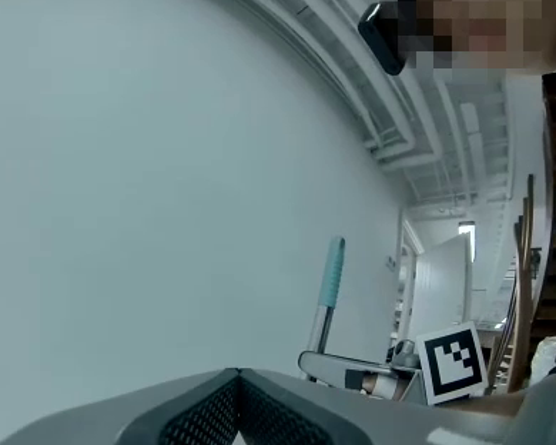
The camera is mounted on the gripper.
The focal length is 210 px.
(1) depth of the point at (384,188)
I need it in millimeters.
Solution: 1767 mm
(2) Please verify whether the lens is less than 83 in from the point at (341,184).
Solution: yes
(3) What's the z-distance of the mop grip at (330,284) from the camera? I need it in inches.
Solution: 10.5 in
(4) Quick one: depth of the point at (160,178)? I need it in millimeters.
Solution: 548 mm
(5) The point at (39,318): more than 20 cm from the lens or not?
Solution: yes
